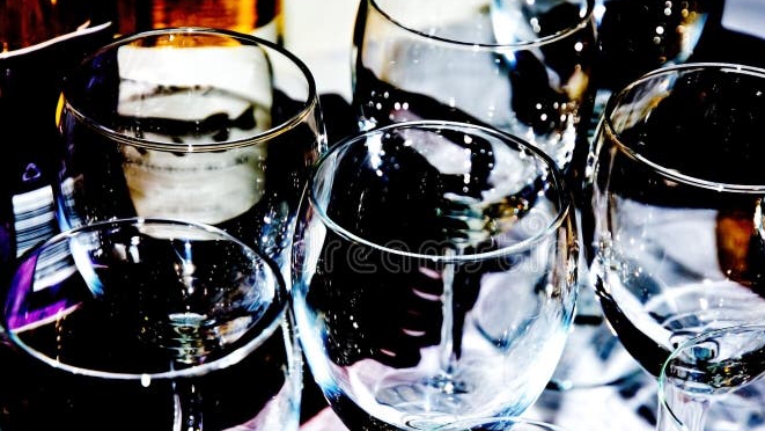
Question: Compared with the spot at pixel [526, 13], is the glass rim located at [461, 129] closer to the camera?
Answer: Yes

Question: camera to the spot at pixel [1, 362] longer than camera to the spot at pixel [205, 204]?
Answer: No

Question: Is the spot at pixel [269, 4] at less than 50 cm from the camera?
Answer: No

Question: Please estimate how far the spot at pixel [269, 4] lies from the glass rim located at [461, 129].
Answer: 19.7 cm

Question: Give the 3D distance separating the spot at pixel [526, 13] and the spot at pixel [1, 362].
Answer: 32.1 cm

